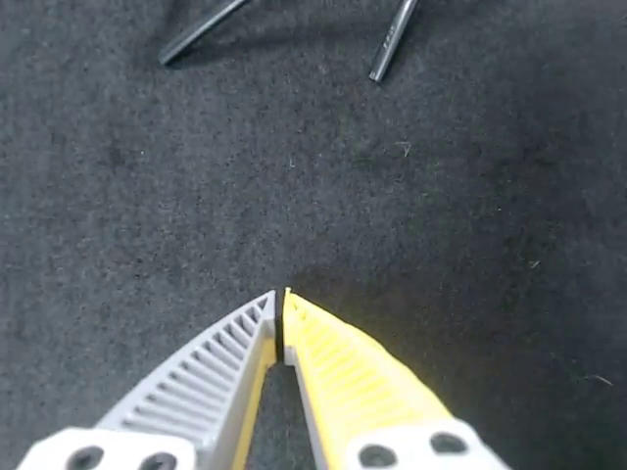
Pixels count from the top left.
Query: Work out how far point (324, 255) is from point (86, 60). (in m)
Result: 0.095
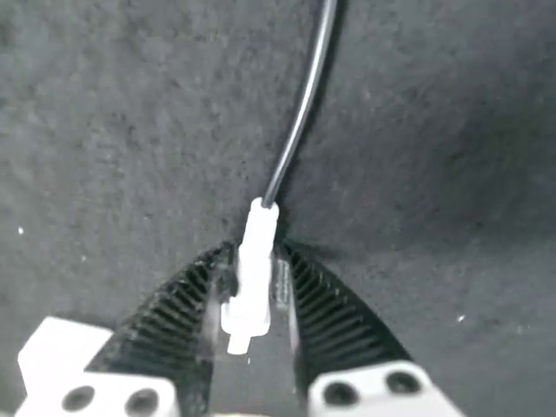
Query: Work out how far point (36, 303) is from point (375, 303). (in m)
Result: 0.124
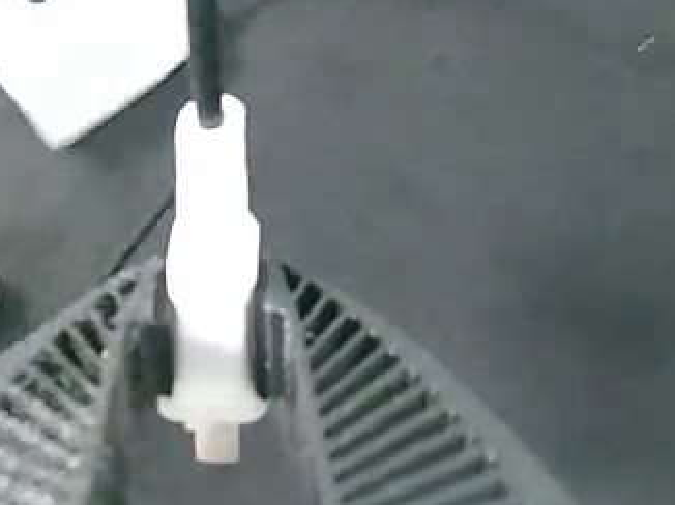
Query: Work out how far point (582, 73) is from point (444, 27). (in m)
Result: 0.036
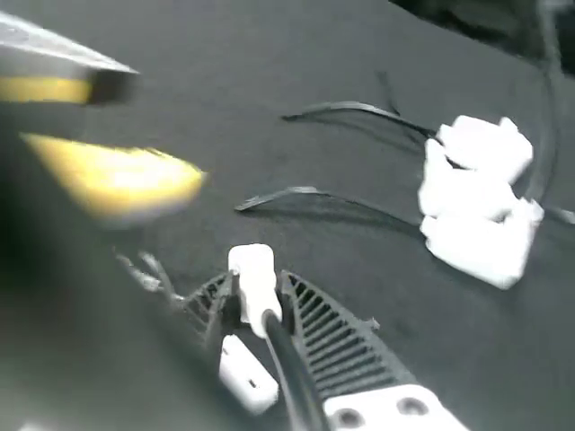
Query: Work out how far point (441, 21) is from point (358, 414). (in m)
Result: 0.392
